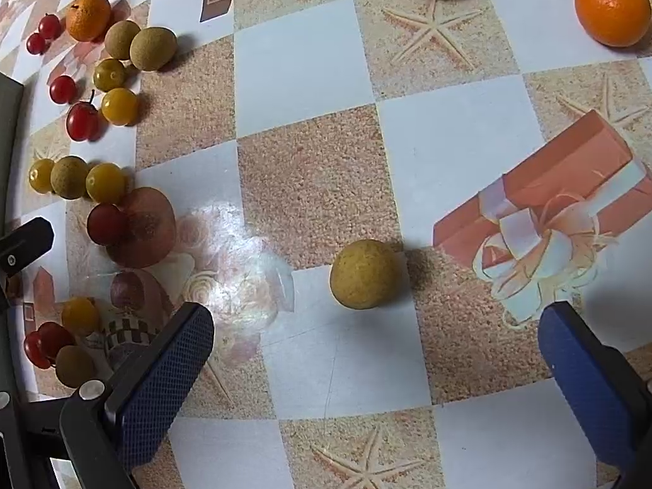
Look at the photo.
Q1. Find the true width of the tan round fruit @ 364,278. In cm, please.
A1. 2.4 centimetres.

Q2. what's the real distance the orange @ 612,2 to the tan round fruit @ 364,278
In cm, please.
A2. 15.3 centimetres.

